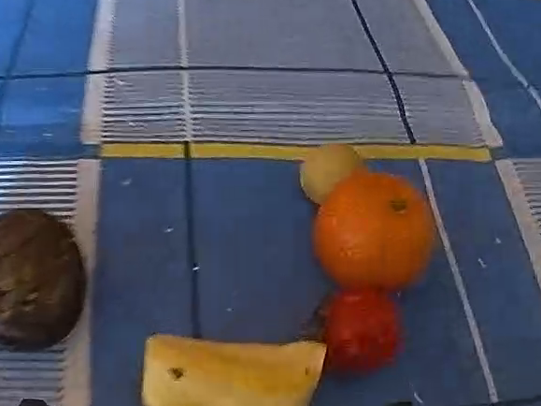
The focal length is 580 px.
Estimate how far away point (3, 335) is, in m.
0.158
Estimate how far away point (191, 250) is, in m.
0.197
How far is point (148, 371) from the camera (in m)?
0.147
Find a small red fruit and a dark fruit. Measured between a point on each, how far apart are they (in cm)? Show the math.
Small red fruit: at (361, 324), depth ~ 16.3 cm
Dark fruit: at (19, 268), depth ~ 16.2 cm
Offset in the image plane ~ 10.1 cm
Depth offset = 16.3 - 16.2 = 0.1 cm
Distance = sqrt(offset in the image plane**2 + depth offset**2) = sqrt(10.1**2 + 0.1**2) = 10.1 cm
